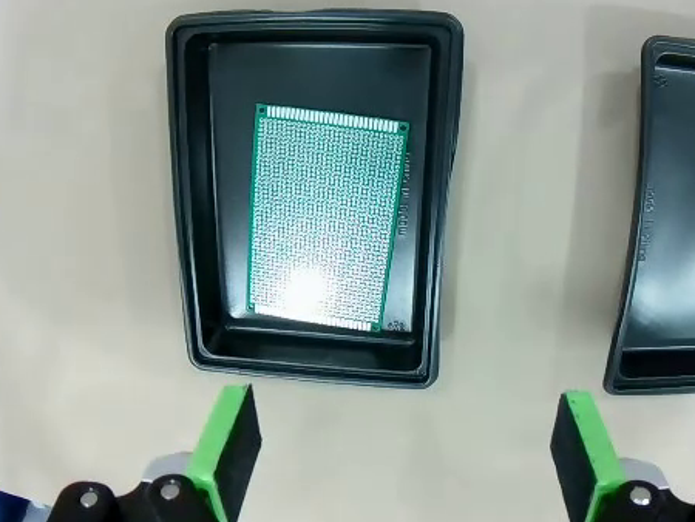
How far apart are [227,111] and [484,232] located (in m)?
0.150

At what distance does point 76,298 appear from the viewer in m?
0.340

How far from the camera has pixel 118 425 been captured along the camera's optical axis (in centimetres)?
37.6

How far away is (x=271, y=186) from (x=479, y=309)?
0.438ft

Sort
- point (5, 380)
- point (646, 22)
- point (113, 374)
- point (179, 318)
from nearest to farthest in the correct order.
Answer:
point (646, 22)
point (179, 318)
point (113, 374)
point (5, 380)

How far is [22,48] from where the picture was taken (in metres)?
0.284

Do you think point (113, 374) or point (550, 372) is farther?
point (113, 374)

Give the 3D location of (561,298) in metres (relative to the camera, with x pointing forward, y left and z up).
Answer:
(0.293, -0.119, -0.022)

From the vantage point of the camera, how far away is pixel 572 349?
30.3 cm

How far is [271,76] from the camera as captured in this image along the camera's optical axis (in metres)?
0.271

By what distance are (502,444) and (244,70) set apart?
0.894ft

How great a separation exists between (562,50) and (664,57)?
0.172 ft

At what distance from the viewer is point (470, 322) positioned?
0.306 meters

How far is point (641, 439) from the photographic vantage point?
31.9 cm

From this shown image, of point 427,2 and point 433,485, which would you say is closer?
point 427,2

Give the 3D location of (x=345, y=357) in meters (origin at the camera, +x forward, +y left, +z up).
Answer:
(0.304, 0.002, -0.054)

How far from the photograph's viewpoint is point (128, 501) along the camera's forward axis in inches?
3.87

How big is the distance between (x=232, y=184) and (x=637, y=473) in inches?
9.74

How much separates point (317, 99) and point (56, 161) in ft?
0.560

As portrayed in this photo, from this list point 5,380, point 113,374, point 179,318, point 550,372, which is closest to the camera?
point 550,372

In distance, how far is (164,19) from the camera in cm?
26.8

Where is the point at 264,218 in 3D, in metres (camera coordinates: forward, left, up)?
(0.300, 0.045, 0.023)

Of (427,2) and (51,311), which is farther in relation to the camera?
(51,311)
